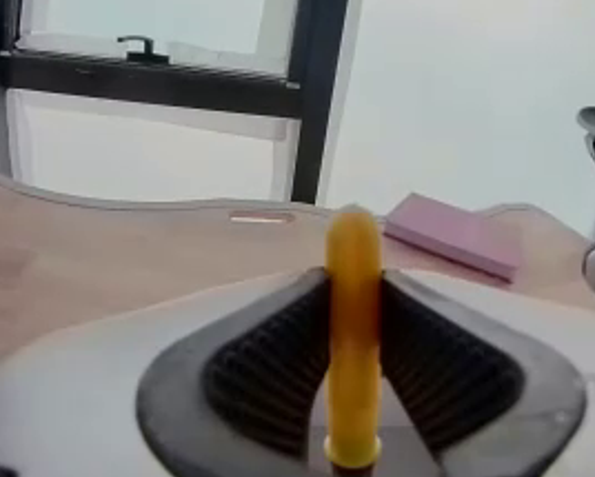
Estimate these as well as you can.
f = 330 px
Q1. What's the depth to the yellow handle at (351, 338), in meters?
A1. Its depth is about 0.119 m.

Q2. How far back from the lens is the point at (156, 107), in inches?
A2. It's 33.8 in away.

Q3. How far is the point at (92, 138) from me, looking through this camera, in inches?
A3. Estimated at 35.1 in.

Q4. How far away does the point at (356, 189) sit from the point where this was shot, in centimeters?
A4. Around 109.8 cm.

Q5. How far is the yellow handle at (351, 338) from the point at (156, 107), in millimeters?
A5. I'd say 924 mm.

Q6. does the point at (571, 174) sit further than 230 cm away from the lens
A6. No

